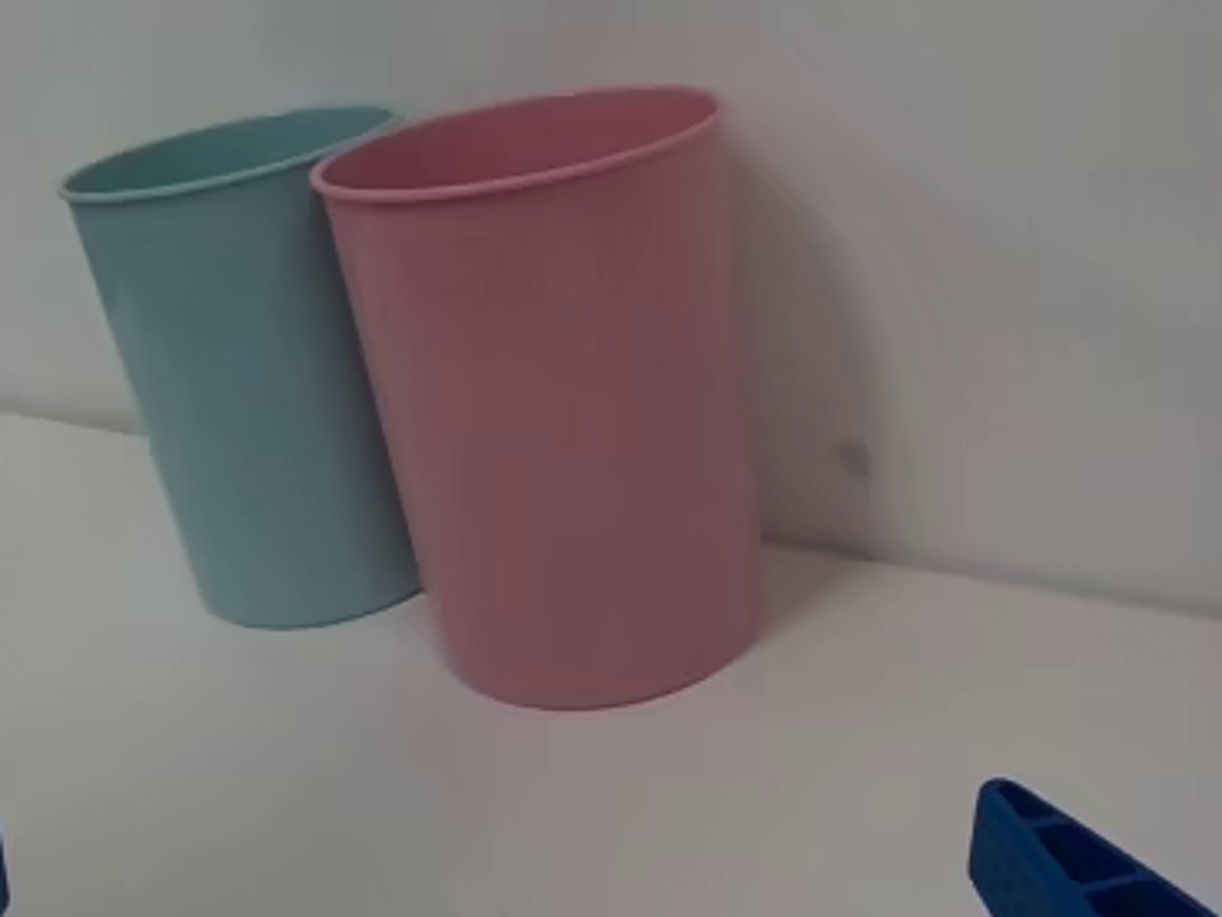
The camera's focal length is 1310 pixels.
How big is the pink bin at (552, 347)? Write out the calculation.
Real size: about 26.5 cm
Opposite edges: (511, 104), (586, 704)
Size in the image = sqrt((586 - 511)^2 + (704 - 104)^2) = 605 px
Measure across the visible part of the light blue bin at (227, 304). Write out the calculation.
Real size: about 26.2 cm
Opposite edges: (227, 123), (252, 624)
Size in the image = sqrt((252 - 227)^2 + (624 - 123)^2) = 502 px
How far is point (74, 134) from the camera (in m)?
0.827
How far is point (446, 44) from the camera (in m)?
0.624
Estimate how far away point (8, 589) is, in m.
0.732
